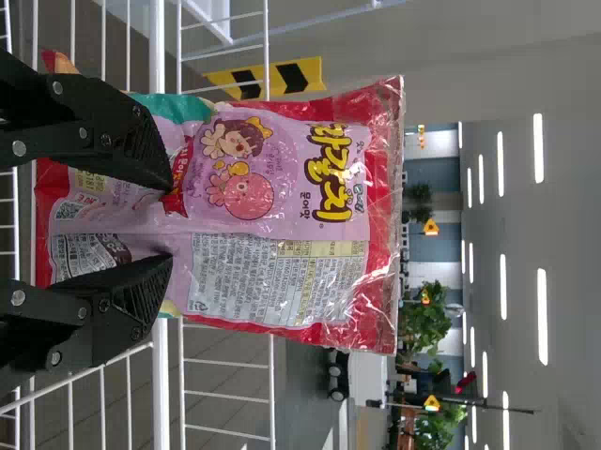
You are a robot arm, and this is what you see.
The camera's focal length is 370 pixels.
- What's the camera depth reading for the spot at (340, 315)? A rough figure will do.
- roughly 227 mm
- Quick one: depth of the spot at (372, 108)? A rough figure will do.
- roughly 233 mm
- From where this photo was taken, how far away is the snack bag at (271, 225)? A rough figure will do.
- roughly 193 mm
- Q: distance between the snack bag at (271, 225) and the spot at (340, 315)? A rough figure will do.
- roughly 76 mm
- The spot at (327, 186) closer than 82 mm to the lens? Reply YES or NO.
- NO
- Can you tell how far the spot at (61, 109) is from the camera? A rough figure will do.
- roughly 118 mm
